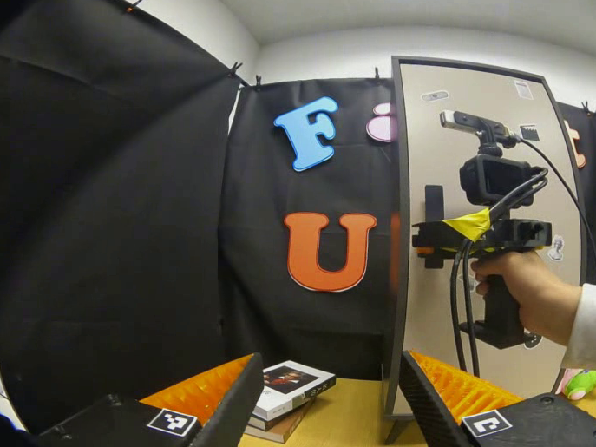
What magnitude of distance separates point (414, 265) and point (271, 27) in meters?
2.131

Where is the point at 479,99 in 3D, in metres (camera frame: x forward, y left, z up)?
(0.423, -0.354, 0.297)

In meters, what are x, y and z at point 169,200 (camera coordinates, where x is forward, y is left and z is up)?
(0.828, 0.417, 0.084)

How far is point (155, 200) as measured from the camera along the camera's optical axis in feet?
2.593

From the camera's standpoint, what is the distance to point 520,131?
0.386 meters

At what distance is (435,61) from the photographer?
471 mm

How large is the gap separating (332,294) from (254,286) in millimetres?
274

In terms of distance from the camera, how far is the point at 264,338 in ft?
3.006

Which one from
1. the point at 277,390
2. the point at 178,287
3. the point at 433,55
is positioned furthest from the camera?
the point at 433,55

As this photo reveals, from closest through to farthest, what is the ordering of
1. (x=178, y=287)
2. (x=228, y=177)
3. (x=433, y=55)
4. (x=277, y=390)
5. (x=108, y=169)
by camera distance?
(x=277, y=390), (x=108, y=169), (x=178, y=287), (x=228, y=177), (x=433, y=55)

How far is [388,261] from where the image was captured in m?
0.825

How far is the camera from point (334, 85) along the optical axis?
3.425ft

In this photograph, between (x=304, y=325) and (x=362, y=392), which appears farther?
(x=304, y=325)

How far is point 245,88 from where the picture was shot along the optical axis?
1141mm

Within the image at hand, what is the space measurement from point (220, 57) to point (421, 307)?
1.784 metres

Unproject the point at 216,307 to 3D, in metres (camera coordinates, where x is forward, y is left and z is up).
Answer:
(0.926, 0.301, -0.335)

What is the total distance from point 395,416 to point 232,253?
2.522 feet

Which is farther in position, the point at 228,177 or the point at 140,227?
the point at 228,177

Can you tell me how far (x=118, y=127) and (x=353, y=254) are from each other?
88.3 centimetres

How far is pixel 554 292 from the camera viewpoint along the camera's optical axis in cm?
15.3

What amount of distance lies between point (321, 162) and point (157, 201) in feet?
1.914

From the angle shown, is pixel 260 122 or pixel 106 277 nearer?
pixel 106 277

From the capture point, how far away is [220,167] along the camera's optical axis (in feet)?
3.335
